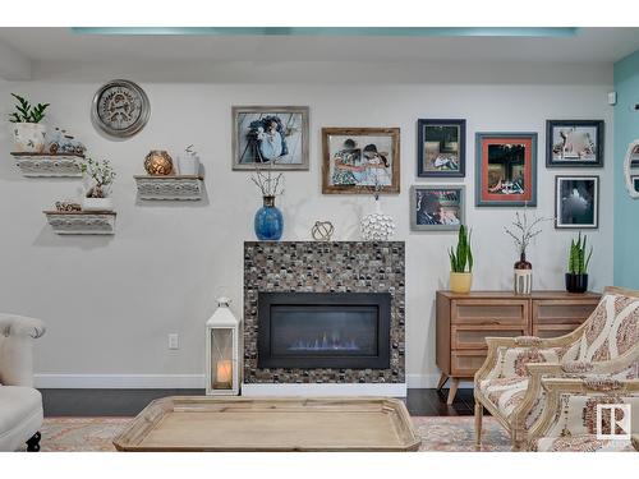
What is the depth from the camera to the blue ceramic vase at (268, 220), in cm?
463.7
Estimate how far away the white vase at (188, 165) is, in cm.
472.3
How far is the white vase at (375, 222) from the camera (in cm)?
464.1
